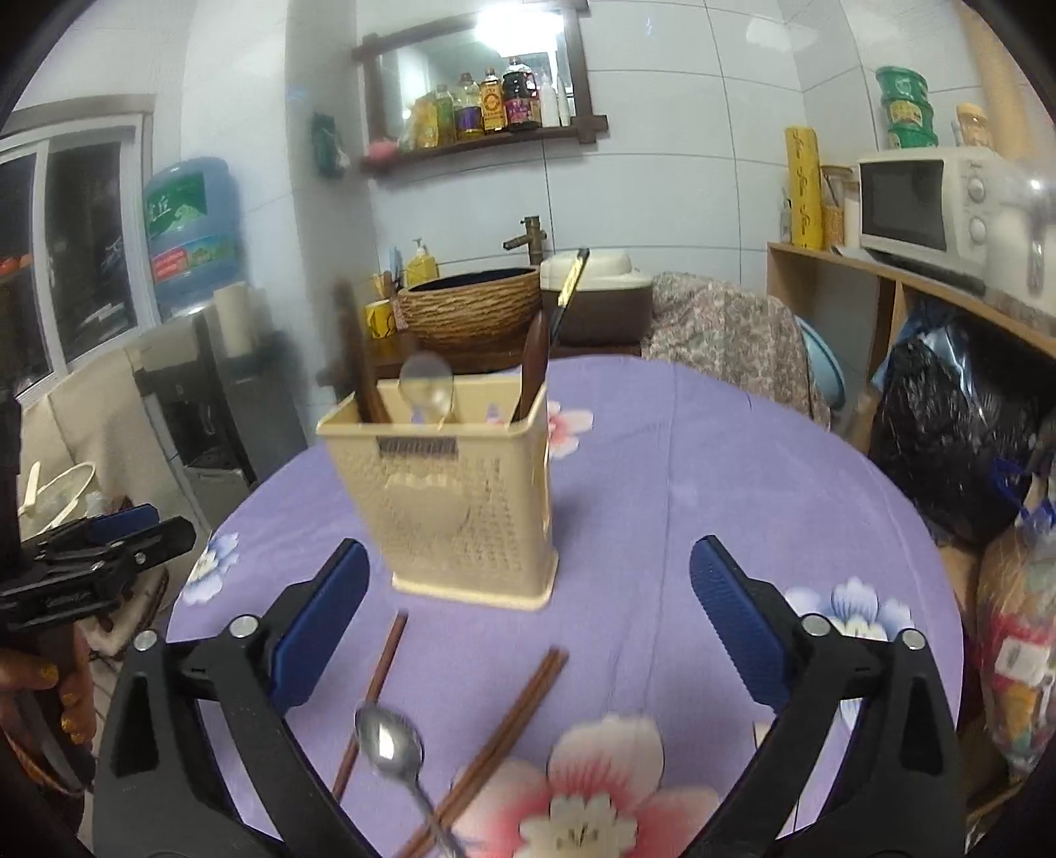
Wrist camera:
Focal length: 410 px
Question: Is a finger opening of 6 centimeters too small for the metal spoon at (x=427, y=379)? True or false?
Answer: false

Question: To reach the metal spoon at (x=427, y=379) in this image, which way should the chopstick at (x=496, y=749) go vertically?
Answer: up

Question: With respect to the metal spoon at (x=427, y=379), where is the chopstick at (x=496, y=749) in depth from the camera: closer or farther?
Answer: closer

